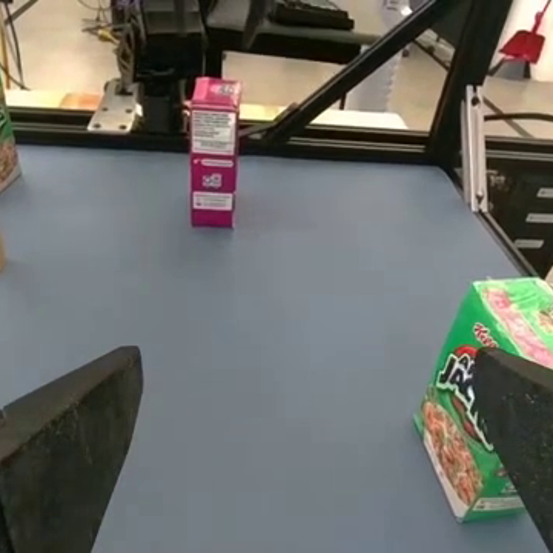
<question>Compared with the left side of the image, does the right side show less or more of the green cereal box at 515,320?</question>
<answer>more</answer>
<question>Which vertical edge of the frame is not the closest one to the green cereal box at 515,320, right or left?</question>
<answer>left</answer>
